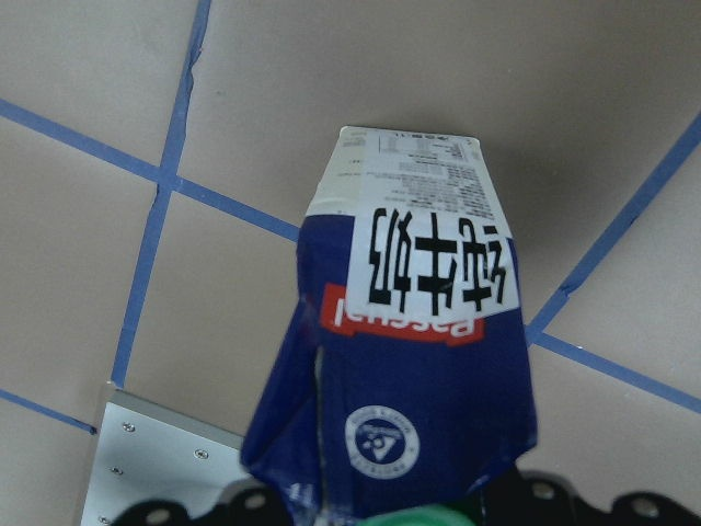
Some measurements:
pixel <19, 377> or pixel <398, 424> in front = pixel <398, 424>
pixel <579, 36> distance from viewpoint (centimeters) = 22.9
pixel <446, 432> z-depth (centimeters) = 11.7
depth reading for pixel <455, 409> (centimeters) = 12.1
